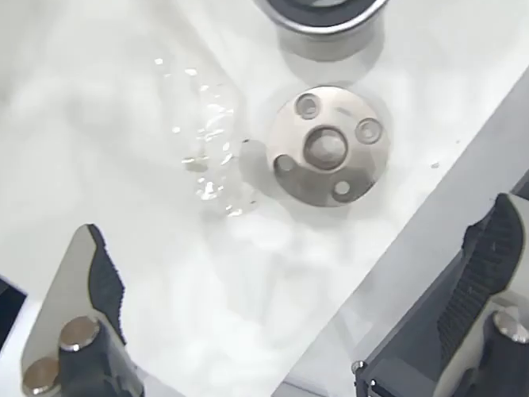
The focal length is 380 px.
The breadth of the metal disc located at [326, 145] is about 2 inches.
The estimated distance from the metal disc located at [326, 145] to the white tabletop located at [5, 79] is 7 inches.
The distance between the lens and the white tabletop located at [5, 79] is 8 inches.
